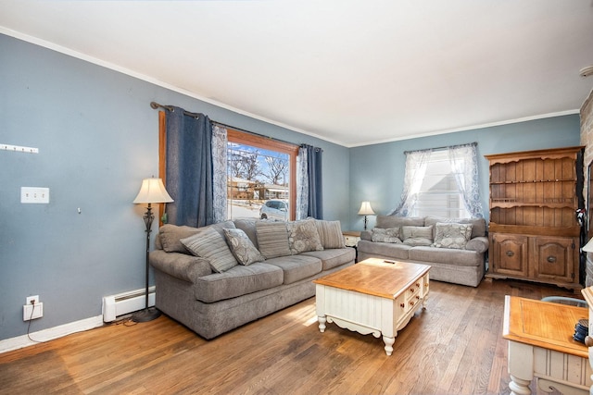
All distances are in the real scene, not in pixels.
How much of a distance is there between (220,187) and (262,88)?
4.37ft

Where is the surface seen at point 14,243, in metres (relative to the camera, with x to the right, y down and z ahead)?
(-2.23, 0.37, 2.17)

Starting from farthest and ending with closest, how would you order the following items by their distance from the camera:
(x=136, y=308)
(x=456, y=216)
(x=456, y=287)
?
1. (x=456, y=216)
2. (x=456, y=287)
3. (x=136, y=308)

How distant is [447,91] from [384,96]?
691 millimetres

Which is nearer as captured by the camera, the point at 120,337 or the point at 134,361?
the point at 134,361

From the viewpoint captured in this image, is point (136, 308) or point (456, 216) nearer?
point (136, 308)

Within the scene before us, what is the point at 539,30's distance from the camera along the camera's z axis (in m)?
2.06

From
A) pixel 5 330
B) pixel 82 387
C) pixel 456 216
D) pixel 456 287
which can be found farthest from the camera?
pixel 456 216

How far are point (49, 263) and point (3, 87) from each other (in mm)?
1441

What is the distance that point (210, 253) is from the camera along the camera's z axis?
255cm

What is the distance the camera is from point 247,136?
4008 mm

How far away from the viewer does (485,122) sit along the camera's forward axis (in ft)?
14.6

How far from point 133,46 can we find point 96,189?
1327 millimetres

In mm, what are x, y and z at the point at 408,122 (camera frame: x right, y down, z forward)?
(1820, -1224, 4469)

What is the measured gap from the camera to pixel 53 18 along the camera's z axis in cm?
200

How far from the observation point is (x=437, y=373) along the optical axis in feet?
6.03

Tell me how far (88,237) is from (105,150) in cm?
83

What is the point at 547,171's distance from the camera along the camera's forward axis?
396cm

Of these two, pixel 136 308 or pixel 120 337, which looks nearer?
pixel 120 337

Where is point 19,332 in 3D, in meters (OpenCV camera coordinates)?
(-2.19, 1.07, 2.17)

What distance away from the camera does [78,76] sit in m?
2.49

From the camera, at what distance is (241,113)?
154 inches

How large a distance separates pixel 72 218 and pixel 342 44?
9.18 ft
